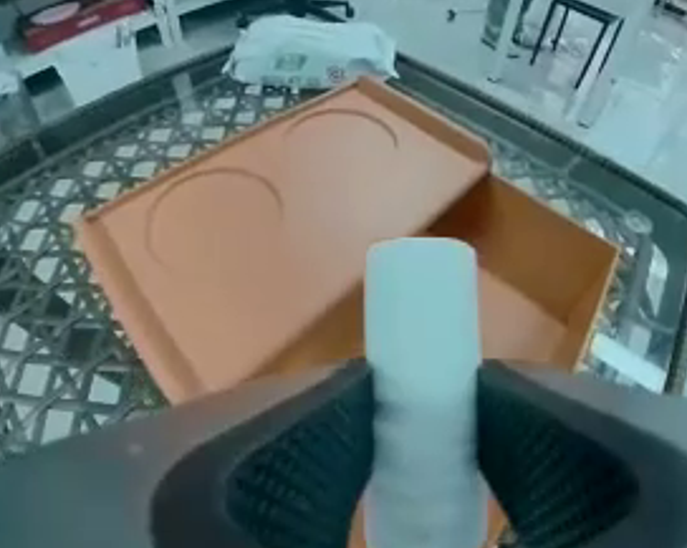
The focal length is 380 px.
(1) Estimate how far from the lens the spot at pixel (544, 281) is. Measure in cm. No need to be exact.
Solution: Roughly 27 cm from the viewpoint.
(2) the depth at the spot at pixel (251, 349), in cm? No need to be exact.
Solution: 18 cm, roughly.
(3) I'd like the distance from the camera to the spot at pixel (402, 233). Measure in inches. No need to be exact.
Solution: Estimated at 9 in.
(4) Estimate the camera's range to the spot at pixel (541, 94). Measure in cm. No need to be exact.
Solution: Somewhere near 155 cm.
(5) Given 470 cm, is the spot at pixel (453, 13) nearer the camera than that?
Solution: Yes.
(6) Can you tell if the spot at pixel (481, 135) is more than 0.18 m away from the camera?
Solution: Yes.
